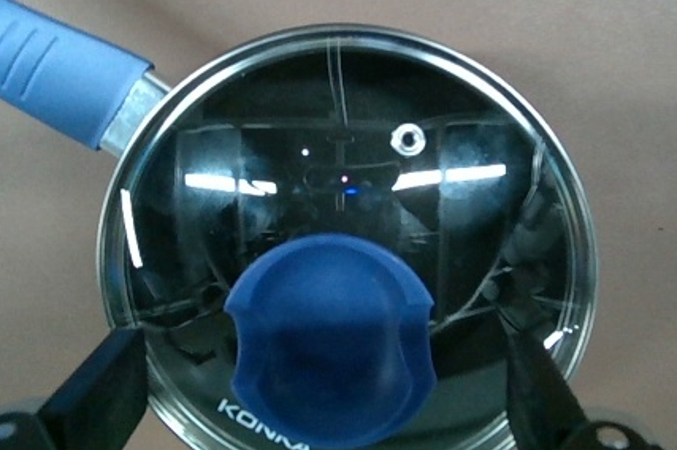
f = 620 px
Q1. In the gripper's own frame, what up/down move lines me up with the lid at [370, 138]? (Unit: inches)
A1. 2.3 in up

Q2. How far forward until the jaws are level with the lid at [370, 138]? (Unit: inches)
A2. 1.5 in

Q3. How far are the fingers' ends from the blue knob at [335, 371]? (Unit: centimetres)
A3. 1.1 cm

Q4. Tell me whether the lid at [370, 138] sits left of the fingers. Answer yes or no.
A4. no

